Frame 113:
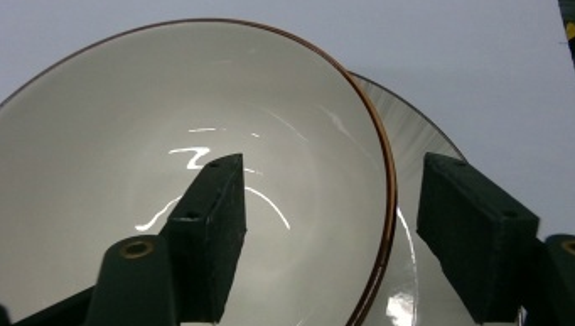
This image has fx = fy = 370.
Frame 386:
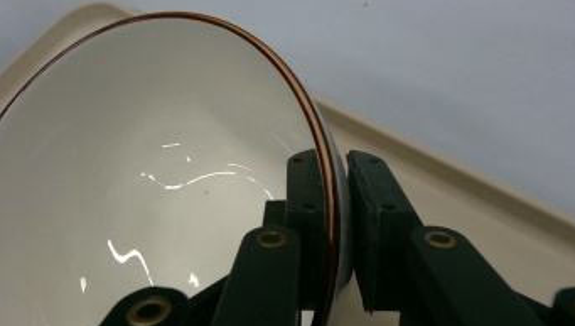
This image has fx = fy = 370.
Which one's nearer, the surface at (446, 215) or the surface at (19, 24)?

The surface at (446, 215)

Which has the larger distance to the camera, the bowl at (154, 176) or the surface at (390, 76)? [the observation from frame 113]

The surface at (390, 76)

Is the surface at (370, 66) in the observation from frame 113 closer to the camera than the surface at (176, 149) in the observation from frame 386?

No

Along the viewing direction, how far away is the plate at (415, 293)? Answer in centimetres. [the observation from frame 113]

13.2 centimeters

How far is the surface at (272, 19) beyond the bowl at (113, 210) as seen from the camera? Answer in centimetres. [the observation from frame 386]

9.3 centimeters

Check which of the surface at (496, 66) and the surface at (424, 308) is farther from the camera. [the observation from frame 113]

The surface at (496, 66)

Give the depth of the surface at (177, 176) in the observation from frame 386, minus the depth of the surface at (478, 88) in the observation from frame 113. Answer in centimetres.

-5.4 centimeters

